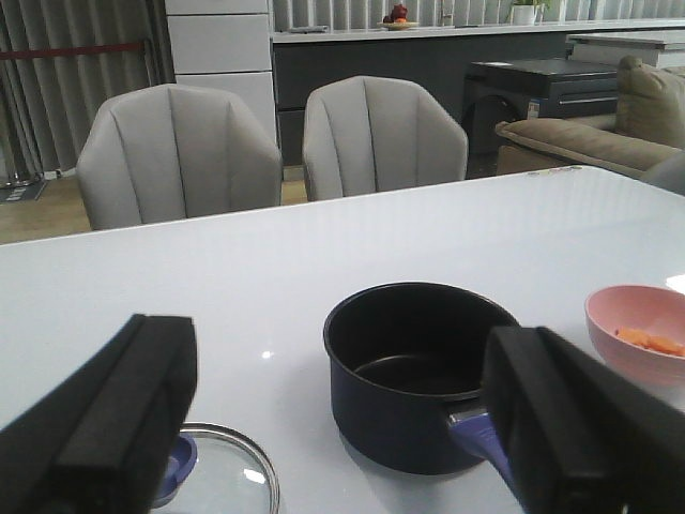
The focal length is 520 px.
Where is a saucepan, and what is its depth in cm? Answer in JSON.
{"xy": [405, 343], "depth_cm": 54.5}
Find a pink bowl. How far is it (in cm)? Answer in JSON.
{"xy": [645, 307], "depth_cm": 56.1}
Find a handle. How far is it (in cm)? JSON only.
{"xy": [474, 434], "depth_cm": 34.4}
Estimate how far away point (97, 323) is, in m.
0.63
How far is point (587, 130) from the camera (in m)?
1.75
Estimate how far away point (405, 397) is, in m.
0.38
